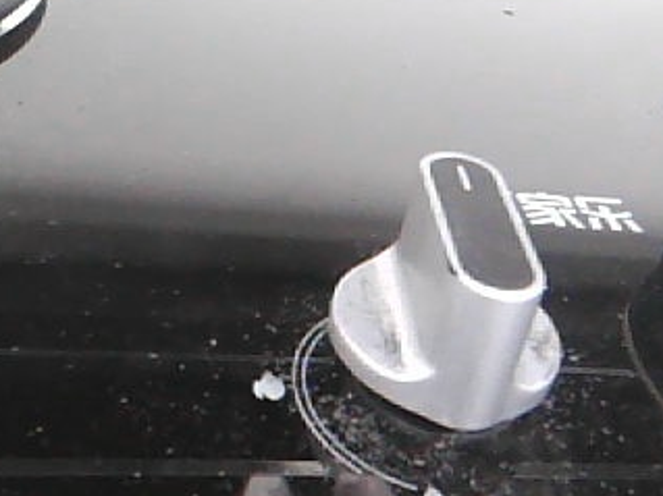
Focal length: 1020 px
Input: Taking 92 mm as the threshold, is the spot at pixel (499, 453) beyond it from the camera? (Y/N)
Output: Y.
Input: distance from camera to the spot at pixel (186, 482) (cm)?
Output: Maybe 16.8 cm.
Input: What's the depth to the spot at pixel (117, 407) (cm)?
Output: It's about 17.8 cm away.
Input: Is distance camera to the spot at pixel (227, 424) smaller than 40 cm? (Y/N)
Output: Y.
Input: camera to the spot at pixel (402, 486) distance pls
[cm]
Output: It's roughly 17.5 cm from the lens.
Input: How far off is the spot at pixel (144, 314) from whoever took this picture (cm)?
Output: Maybe 20.1 cm.
